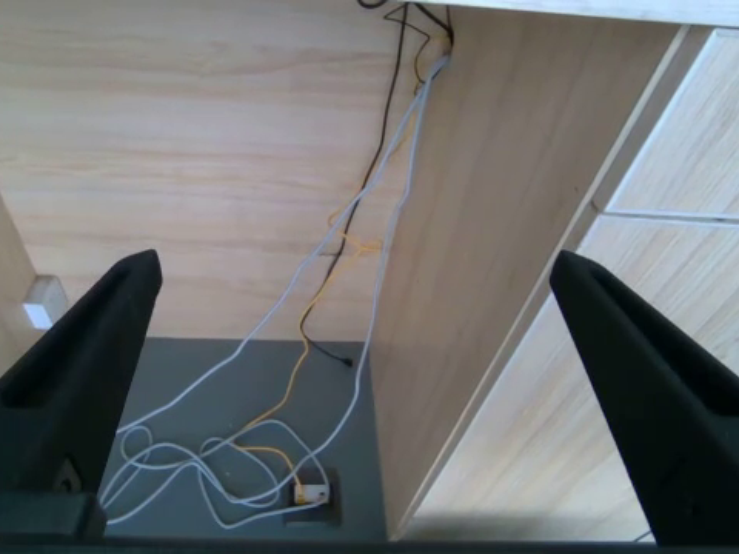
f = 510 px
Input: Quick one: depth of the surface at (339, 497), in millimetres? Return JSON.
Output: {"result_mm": 1005}
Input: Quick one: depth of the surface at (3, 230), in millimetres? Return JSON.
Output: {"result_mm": 884}
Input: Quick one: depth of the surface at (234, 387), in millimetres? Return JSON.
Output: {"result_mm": 1112}
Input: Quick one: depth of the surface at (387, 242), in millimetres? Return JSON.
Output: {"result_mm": 1018}
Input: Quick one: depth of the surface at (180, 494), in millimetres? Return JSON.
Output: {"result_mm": 969}
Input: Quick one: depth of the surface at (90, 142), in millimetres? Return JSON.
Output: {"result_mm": 831}
